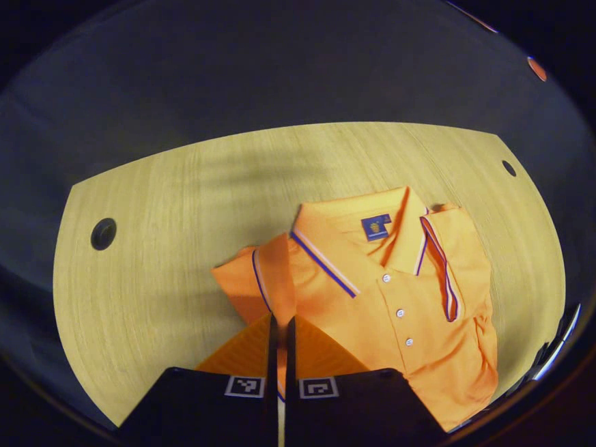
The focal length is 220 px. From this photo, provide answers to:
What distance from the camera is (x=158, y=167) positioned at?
0.296m

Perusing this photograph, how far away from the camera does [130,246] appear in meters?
0.234

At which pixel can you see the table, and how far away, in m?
[166, 203], 0.267 m

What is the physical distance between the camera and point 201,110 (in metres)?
0.269

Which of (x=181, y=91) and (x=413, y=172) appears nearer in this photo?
(x=181, y=91)

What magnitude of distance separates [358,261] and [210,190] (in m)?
0.215

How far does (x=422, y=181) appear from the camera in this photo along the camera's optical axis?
29.3cm

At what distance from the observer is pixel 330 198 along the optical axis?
270mm

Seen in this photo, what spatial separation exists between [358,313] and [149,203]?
320 millimetres

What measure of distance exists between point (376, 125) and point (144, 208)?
0.421 m

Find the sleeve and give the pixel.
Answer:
(263, 284)

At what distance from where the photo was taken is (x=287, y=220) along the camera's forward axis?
0.257 meters

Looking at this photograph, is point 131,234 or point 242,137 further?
point 242,137

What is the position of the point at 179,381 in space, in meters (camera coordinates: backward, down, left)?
(-0.053, 0.070, 0.044)

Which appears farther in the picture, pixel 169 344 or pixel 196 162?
pixel 196 162

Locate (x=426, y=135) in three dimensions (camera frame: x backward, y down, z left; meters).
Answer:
(-0.351, -0.200, -0.261)

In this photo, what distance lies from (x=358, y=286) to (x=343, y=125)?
30.1 cm

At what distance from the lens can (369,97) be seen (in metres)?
0.302

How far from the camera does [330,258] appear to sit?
0.223 m
